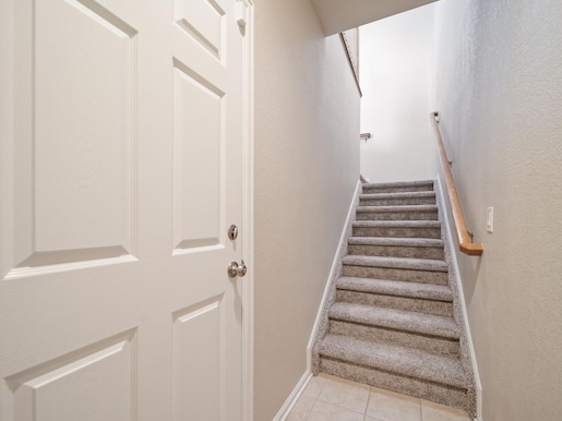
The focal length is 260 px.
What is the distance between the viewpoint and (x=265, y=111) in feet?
3.96

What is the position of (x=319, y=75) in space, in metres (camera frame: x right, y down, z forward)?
(0.29, -0.99, 1.91)

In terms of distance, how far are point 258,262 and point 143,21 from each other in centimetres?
87

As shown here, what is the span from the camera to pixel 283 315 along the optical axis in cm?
134

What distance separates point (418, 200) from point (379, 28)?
293cm

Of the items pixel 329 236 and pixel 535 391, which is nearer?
pixel 535 391

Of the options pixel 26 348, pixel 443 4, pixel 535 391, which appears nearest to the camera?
pixel 26 348

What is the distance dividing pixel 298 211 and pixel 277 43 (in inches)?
34.9

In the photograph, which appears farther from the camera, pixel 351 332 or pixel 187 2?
pixel 351 332

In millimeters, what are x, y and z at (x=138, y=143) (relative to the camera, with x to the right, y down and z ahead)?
(-348, -163, 662)

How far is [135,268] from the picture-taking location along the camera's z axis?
0.65 metres

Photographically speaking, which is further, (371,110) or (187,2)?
(371,110)

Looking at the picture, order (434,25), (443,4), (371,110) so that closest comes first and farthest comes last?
1. (443,4)
2. (434,25)
3. (371,110)

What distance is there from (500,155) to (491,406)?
1128mm

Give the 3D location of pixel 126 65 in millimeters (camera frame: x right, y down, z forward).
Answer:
(-363, -341, 645)

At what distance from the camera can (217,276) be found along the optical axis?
907 mm

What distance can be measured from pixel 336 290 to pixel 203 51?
182 centimetres

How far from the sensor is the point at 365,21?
1.91m

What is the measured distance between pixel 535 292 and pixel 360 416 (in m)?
1.06

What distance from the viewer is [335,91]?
7.69 feet

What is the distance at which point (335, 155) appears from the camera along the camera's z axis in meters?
2.34

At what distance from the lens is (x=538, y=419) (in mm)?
708

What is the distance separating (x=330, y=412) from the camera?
1.33 meters
